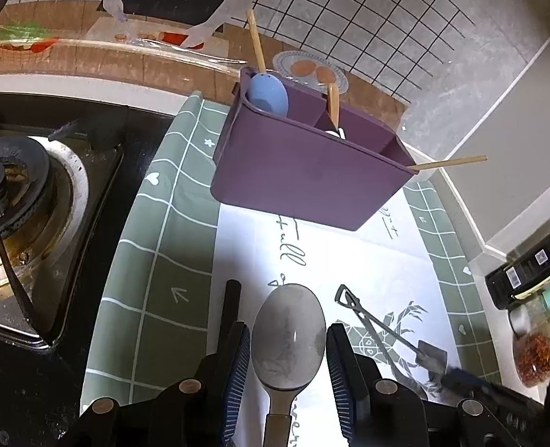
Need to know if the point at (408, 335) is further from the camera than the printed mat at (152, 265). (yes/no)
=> yes
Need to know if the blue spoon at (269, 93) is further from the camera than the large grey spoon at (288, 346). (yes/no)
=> yes
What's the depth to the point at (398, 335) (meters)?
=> roughly 0.267 meters
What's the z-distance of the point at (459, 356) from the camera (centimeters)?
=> roughly 28.3 centimeters
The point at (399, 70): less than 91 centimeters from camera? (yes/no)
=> yes
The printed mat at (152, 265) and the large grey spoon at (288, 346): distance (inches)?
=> roughly 5.0 inches
